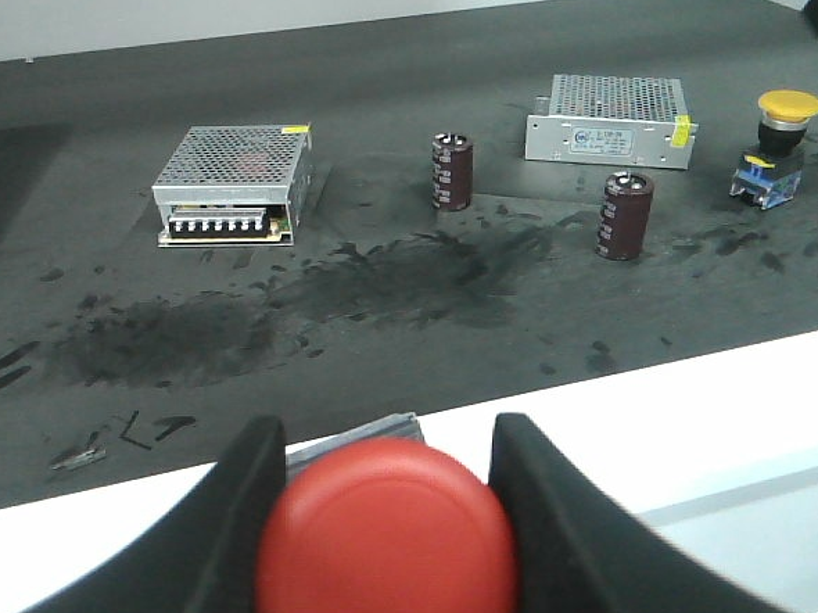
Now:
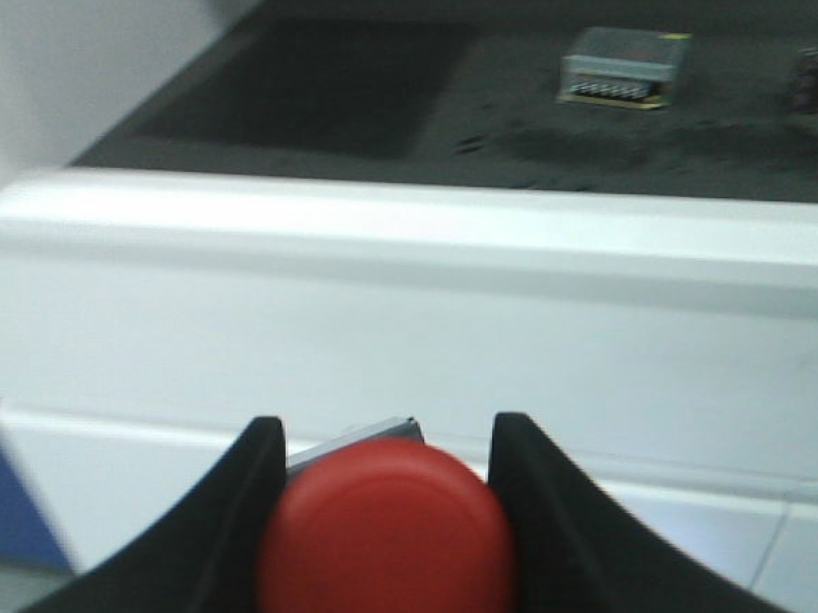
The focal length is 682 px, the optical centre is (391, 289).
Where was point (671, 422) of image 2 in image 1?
out of view
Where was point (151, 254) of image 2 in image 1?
out of view
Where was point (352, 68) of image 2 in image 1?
out of view
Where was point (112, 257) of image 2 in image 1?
out of view
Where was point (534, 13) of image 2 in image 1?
[144, 94]
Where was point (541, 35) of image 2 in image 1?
[148, 129]
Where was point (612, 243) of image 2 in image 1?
hidden
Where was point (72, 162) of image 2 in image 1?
out of view
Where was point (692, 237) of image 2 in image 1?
hidden
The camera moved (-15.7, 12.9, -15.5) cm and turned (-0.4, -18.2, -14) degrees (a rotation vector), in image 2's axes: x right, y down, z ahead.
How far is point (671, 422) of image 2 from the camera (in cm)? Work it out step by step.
Match in image 1: out of view, so can't triangulate
Estimated depth ≈ 50.9 cm
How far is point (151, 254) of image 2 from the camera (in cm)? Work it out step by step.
Match in image 1: out of view, so can't triangulate
Estimated depth ≈ 49.3 cm
